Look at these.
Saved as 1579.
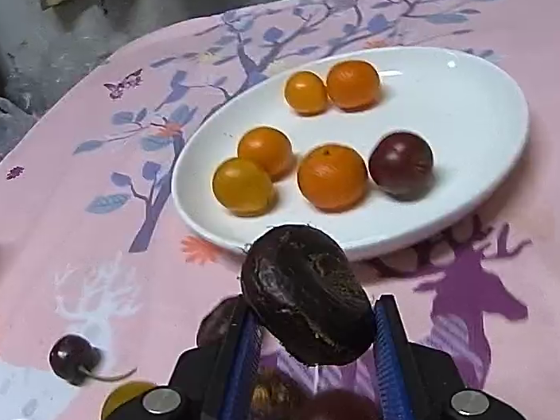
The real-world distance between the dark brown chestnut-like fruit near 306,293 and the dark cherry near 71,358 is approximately 218 mm.
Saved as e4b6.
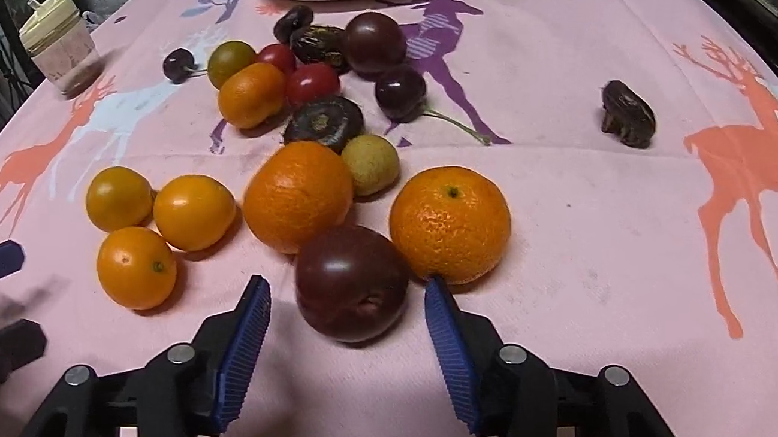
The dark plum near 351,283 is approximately 36 mm in width.
